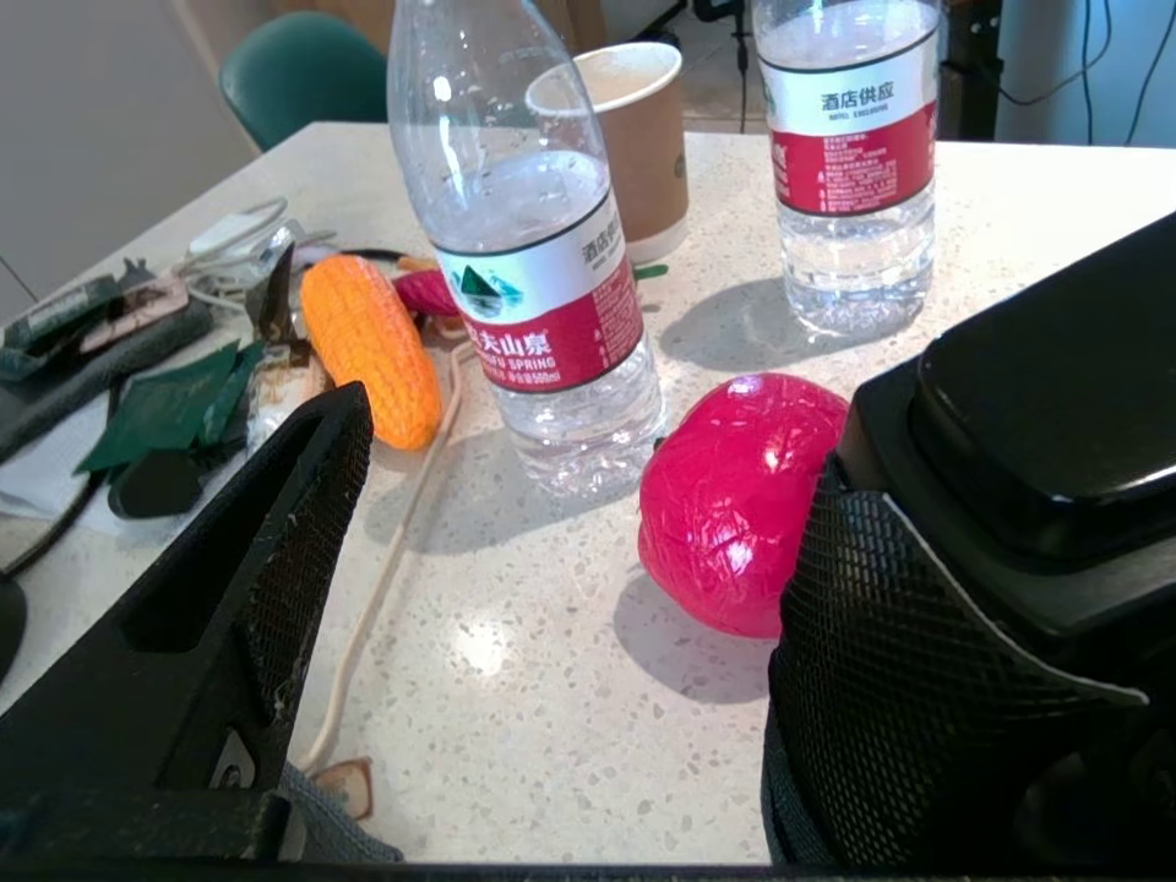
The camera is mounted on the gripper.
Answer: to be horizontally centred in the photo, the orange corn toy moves right.
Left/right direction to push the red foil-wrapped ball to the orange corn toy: left.
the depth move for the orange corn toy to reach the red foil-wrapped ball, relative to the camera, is closer
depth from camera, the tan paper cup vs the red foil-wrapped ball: farther
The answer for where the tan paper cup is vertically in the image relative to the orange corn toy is up.
